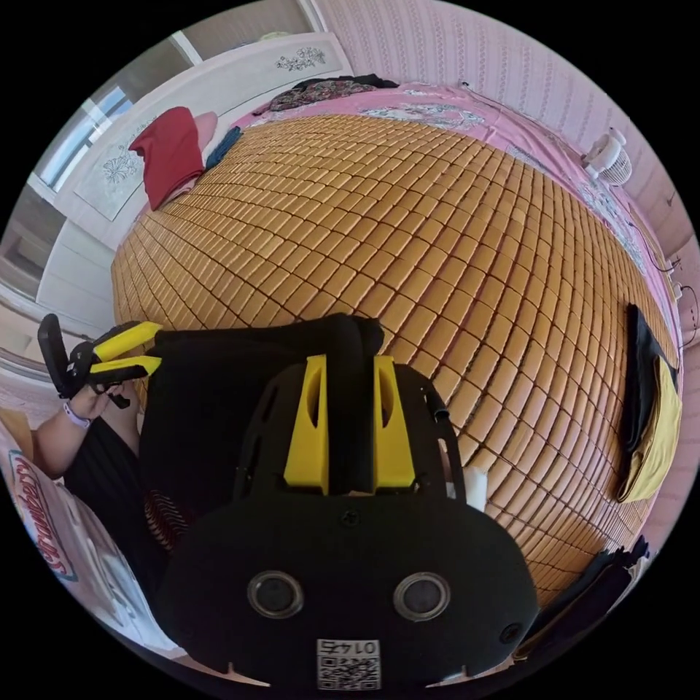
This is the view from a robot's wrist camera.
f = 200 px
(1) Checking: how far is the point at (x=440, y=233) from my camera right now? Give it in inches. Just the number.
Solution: 9.2
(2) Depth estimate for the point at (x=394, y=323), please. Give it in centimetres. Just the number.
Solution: 21.6
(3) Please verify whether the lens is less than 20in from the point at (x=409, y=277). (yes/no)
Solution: yes
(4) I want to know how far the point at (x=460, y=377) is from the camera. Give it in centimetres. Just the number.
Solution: 19.1
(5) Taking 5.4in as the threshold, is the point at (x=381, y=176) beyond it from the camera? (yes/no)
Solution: yes
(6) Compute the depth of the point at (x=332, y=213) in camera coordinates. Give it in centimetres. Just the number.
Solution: 26.9
